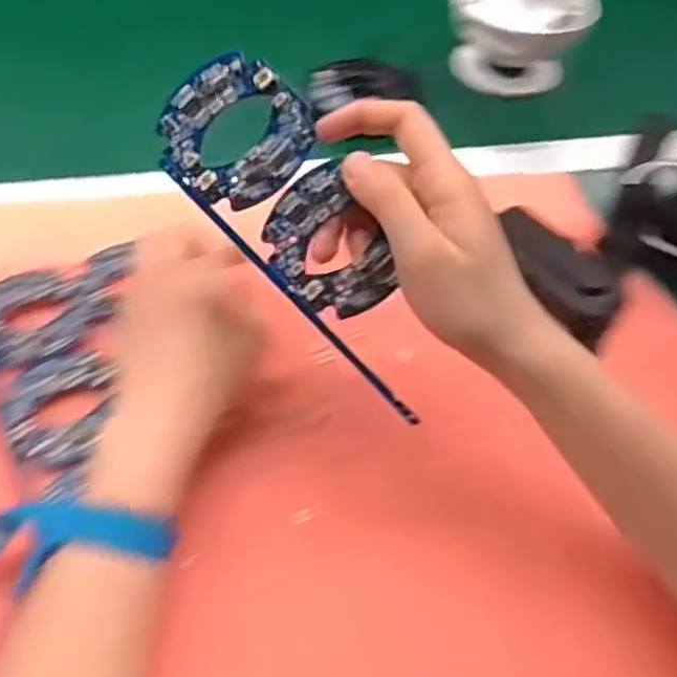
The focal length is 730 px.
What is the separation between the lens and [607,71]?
1221 mm

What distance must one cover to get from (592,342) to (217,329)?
0.245 metres

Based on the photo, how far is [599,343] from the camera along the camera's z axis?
1.601ft

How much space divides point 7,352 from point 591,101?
1.150 m

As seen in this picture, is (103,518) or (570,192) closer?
(103,518)

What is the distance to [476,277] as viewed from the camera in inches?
12.21

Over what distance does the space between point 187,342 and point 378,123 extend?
149mm

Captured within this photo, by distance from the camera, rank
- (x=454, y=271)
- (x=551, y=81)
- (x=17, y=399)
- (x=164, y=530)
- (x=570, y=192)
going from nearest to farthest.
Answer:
1. (x=454, y=271)
2. (x=164, y=530)
3. (x=17, y=399)
4. (x=570, y=192)
5. (x=551, y=81)

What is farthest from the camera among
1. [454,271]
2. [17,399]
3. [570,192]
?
[570,192]

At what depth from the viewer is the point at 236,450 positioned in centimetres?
42.5

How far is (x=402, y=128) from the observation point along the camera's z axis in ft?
1.052

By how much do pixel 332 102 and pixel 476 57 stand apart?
0.160 metres

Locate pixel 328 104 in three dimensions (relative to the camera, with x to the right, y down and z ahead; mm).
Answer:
(-9, -201, 604)

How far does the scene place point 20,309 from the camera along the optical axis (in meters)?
0.447

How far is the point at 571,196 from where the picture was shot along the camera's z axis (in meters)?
0.553

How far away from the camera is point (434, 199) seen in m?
0.315

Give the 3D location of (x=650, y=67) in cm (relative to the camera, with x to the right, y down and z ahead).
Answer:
(50.2, -43.8, 115.3)

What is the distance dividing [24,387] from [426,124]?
0.269 m

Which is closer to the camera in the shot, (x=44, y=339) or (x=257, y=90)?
(x=257, y=90)

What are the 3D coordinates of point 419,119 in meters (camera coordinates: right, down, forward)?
(0.036, -0.098, 0.319)

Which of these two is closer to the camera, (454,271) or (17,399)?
(454,271)

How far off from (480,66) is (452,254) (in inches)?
17.00

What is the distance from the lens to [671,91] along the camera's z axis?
1138 millimetres
